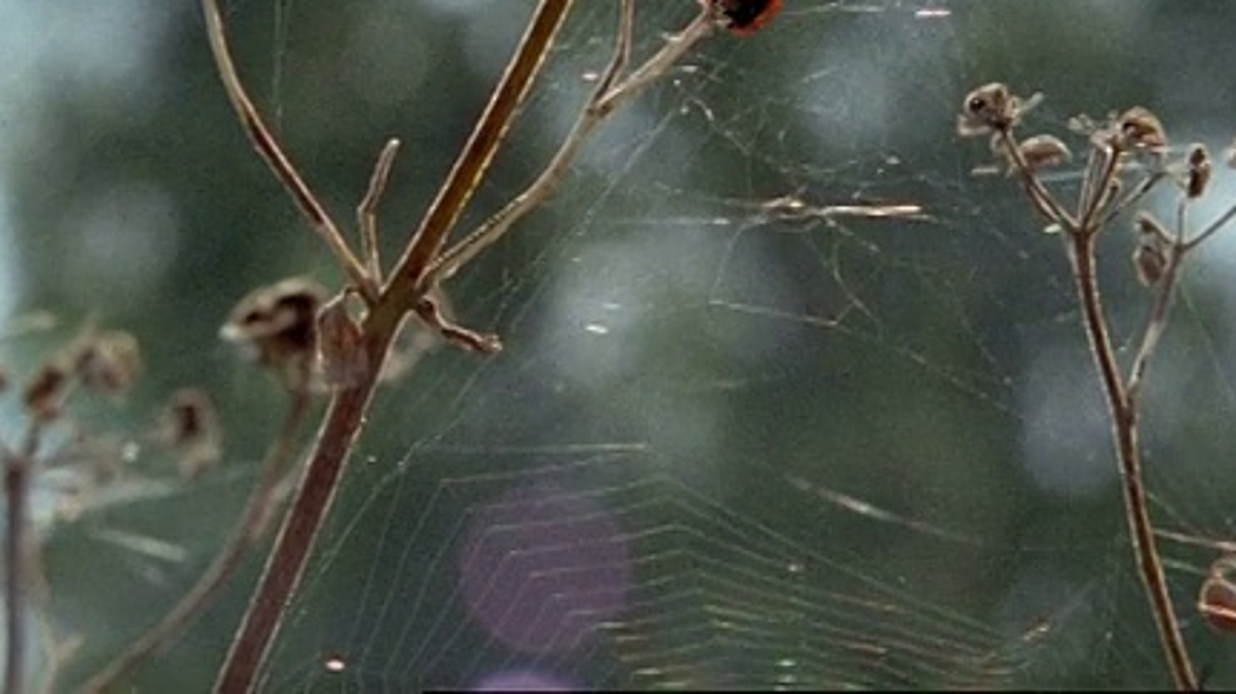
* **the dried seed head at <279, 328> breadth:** 0.9 cm
